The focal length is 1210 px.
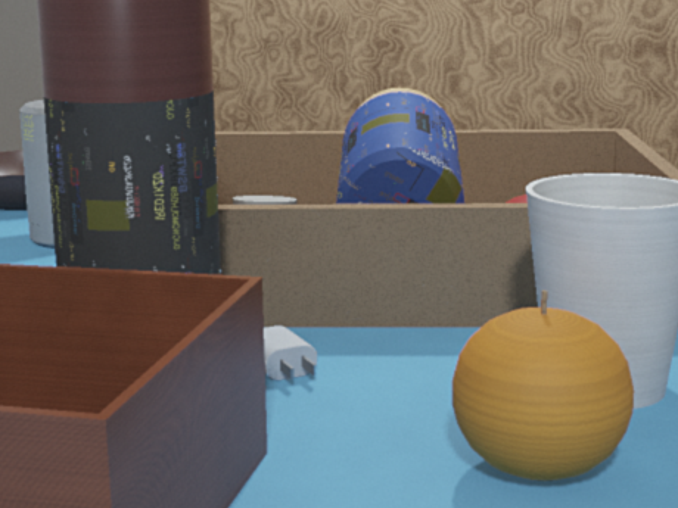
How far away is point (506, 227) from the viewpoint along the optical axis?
72.1cm

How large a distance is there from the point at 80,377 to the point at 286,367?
0.119 metres

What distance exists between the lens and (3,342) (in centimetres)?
57.5

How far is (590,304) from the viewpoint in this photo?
59.0cm

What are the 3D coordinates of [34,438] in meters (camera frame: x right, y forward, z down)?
(-0.098, 0.389, 0.059)

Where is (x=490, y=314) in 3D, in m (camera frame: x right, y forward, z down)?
(0.092, 0.735, 0.037)

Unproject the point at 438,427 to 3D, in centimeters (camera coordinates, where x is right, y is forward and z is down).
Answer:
(4.8, 58.8, 8.5)

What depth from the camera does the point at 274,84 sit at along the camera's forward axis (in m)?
1.413

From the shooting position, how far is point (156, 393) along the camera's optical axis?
423mm

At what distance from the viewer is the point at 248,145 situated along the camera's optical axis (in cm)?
100.7

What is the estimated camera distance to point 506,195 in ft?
3.309

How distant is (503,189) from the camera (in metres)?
1.007

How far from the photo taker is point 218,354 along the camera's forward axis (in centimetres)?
48.7
